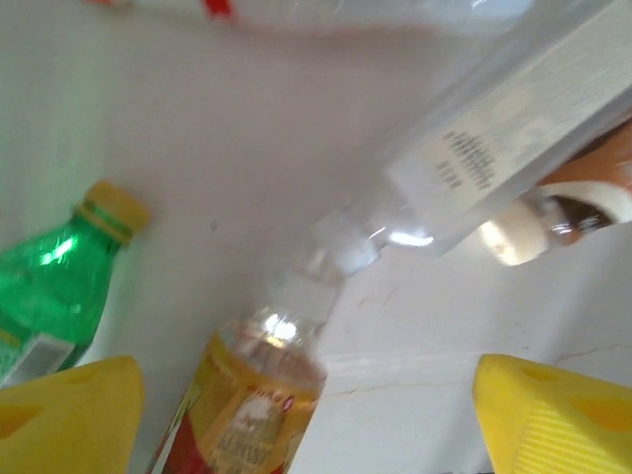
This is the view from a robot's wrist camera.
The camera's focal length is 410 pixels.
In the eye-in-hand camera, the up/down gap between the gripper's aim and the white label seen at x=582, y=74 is six centimetres up.
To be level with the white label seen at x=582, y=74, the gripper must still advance eleven centimetres.
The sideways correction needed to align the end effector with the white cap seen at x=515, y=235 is ten centimetres right.
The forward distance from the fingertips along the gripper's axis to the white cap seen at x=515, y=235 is eleven centimetres.
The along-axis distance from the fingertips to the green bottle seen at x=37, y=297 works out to six centimetres.
